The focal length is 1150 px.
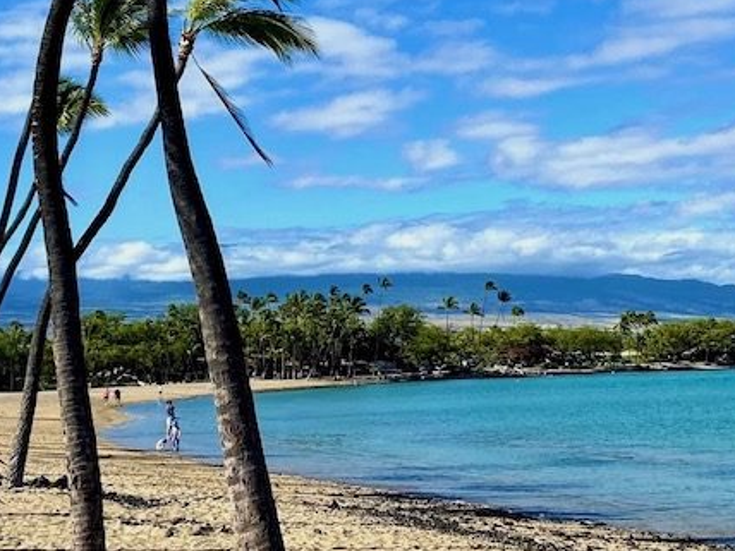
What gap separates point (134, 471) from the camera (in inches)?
1122

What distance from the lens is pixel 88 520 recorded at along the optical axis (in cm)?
845

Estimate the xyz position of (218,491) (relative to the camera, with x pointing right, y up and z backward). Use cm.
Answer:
(-289, -418, -2314)

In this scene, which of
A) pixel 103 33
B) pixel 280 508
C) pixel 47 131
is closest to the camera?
pixel 47 131

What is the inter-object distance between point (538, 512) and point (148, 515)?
29.8 feet

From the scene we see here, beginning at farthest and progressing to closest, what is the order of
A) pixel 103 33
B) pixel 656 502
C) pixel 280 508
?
1. pixel 656 502
2. pixel 280 508
3. pixel 103 33

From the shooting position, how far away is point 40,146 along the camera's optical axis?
811cm

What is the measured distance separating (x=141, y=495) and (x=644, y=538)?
28.9 feet

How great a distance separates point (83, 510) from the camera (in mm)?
8408

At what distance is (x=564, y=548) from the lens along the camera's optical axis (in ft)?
55.5

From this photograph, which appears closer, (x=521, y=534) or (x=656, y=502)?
(x=521, y=534)

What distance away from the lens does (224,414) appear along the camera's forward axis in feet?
23.0

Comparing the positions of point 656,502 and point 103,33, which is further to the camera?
point 656,502

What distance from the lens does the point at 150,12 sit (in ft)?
23.2

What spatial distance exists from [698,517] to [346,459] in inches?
674

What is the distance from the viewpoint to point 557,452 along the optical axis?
39638mm

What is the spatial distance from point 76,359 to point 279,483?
65.6 feet

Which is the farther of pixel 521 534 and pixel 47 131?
pixel 521 534

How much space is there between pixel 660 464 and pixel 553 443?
9.60 meters

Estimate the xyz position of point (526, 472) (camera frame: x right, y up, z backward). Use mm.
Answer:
(4440, -5451, -32687)

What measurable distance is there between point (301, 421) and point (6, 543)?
5137 centimetres

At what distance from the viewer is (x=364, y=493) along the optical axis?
87.5 ft

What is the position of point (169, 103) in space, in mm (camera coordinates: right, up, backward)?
(-1213, 1056, -7040)
